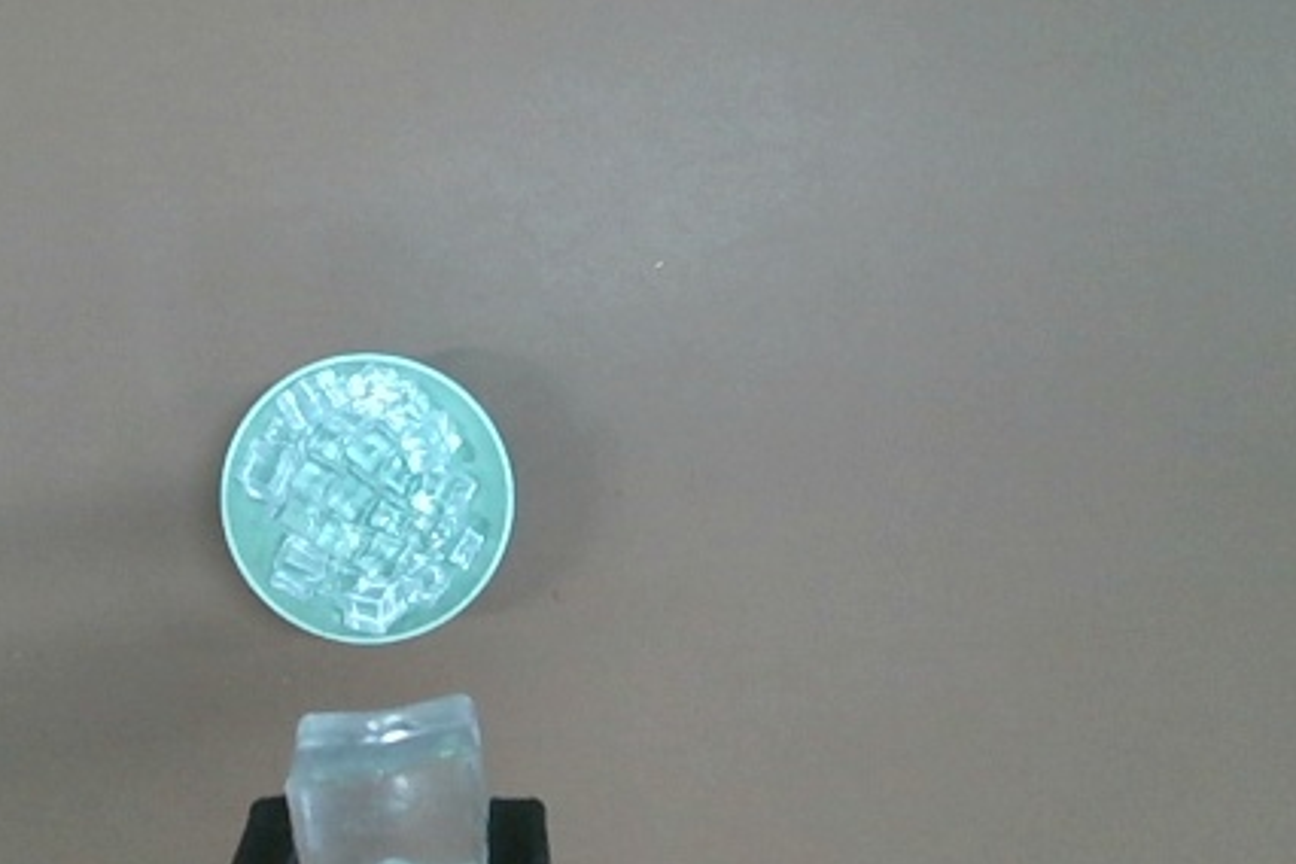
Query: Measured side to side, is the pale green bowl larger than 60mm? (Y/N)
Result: Y.
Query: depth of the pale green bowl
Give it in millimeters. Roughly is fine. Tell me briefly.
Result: It's about 550mm away.
